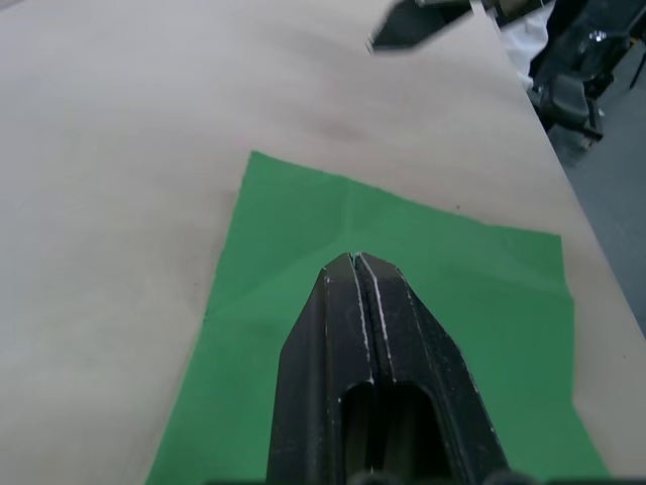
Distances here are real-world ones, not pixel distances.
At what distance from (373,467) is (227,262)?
4.50 inches

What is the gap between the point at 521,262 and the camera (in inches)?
8.01

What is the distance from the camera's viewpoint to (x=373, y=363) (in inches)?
2.38

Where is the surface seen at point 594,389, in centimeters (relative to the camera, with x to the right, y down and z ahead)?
(11.5, 6.3, 16.6)

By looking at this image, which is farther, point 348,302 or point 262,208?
point 262,208

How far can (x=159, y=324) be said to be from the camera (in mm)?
142

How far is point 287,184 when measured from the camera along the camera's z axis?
7.60 inches

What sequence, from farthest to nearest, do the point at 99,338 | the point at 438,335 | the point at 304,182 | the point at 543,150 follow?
the point at 543,150
the point at 304,182
the point at 99,338
the point at 438,335

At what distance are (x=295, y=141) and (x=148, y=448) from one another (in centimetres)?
16.3

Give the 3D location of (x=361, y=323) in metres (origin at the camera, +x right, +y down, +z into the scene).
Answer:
(0.006, 0.014, 0.066)

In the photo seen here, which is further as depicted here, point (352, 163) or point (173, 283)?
point (352, 163)

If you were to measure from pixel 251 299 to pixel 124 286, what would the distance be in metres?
0.05

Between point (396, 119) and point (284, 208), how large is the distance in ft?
0.43

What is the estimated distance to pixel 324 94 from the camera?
273 millimetres

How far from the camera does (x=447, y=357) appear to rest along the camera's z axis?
0.06 meters

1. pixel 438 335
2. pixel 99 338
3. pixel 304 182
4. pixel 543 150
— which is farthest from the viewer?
pixel 543 150

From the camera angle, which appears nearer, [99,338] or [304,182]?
[99,338]

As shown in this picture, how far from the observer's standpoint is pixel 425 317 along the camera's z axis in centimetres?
6.9

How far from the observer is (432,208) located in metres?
0.21

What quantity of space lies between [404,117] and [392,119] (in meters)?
0.01

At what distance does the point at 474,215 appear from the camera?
0.721ft

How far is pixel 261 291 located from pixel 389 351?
10.3 cm

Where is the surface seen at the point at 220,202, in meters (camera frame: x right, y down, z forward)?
(-0.047, -0.018, 0.181)
